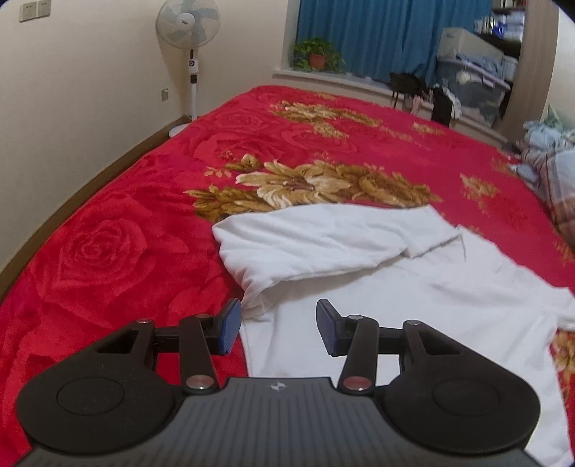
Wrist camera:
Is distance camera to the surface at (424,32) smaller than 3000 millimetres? yes
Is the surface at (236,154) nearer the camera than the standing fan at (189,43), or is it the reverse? Going with the surface at (236,154).
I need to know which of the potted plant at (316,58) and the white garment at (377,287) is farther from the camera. The potted plant is the farther one.
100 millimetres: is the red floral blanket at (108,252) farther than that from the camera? yes
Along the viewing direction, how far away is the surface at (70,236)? It's roughly 322 millimetres from the lens.
